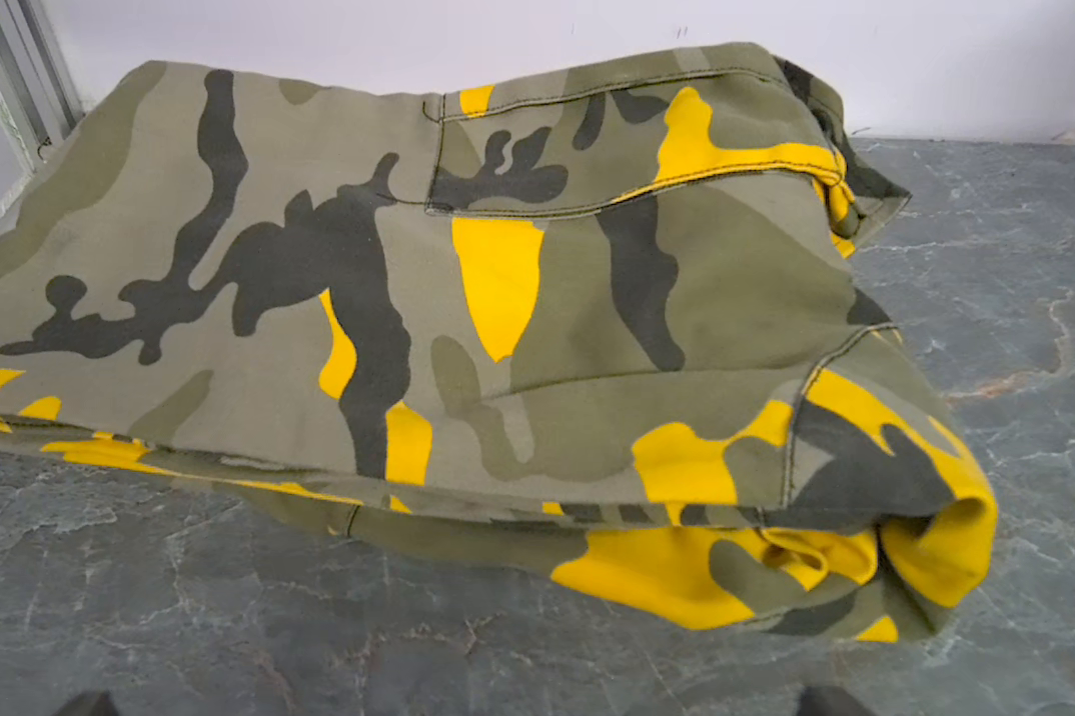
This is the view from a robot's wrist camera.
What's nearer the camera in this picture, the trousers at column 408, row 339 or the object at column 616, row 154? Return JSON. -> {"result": "trousers"}
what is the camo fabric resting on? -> a grey marbled surface
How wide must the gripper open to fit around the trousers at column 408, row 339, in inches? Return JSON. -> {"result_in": 8.3}
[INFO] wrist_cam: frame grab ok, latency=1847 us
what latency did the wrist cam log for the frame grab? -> The logged latency was 1847 us.
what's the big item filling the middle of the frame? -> folded camouflage garment
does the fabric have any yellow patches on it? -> Yes, it has several bright yellow patches.
